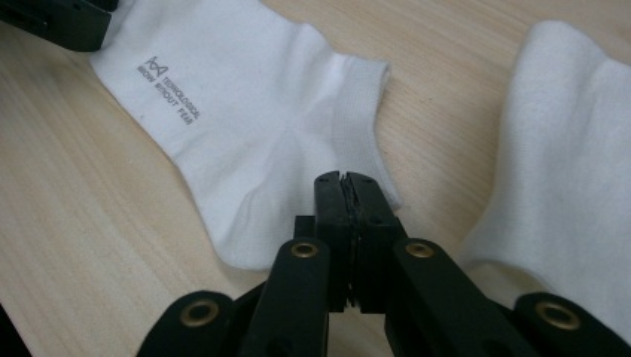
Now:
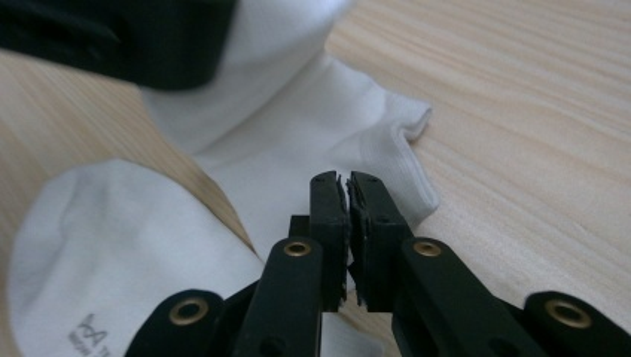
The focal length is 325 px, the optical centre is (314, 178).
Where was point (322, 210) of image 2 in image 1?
on the gripper
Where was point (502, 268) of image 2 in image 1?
[480, 46]
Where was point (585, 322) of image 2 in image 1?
on the gripper
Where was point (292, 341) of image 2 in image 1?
on the gripper
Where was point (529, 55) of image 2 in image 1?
out of view
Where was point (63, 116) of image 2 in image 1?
out of view
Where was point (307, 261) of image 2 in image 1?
on the gripper
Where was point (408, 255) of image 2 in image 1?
on the gripper
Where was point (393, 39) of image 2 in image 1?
out of view
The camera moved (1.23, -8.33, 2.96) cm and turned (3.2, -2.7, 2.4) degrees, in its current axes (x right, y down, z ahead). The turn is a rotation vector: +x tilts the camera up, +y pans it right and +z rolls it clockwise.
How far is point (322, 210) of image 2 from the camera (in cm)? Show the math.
Same point in image 1: it moves with the camera, so can't triangulate
Depth: about 7.7 cm
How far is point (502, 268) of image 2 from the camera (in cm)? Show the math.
Same point in image 1: (480, 46)
Lens distortion: small
Corrected for the turn = (480, 46) rotated by (-3.2, 2.7, -2.4) degrees = (491, 57)
Shift in y = 57 - 268 = -211 px
Pixels from centre = 57 - 178 = -121 px
Depth = (focal length * move down - pixels from centre * move ahead) / shift = (325 * (-8.33) - (-121) * 2.96) / (-211) = (-2707.25 - (-358.16)) / (-211) = -2349.09 / (-211) = 11.1 cm
